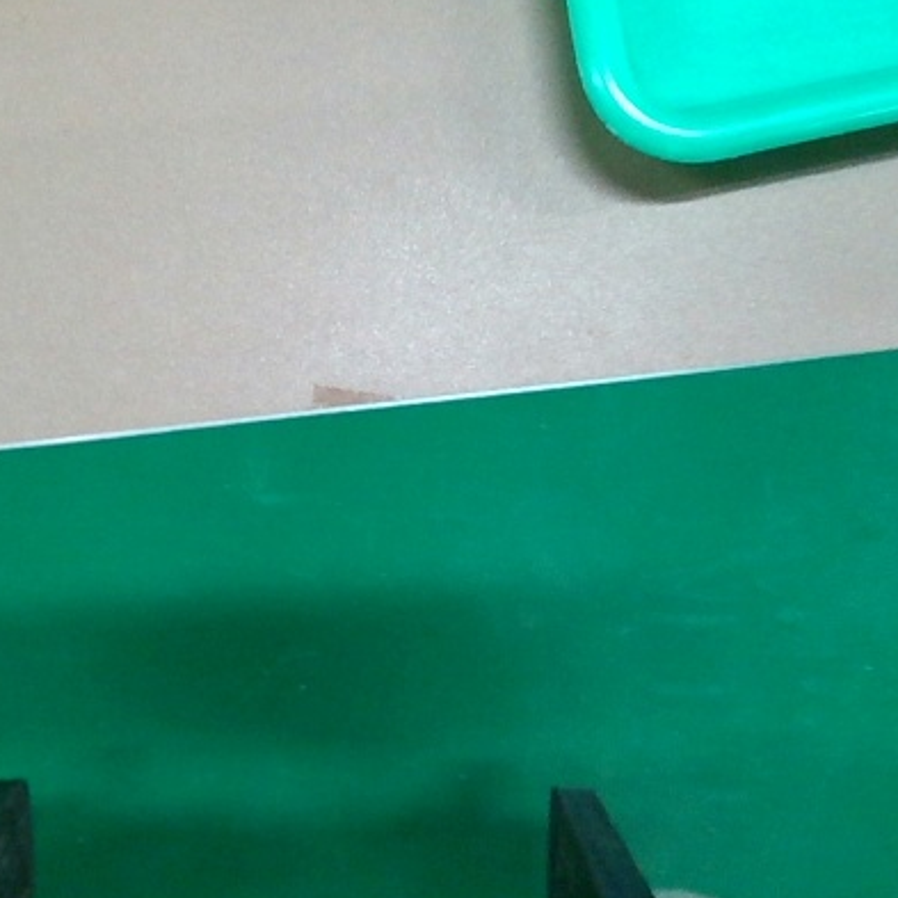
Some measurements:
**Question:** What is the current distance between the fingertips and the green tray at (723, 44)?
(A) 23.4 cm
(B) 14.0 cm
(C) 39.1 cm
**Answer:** A

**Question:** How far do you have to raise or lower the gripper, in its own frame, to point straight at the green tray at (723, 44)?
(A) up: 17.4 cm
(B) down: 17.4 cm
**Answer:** A

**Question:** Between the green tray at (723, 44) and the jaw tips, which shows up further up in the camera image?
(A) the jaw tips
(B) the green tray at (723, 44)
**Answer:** B

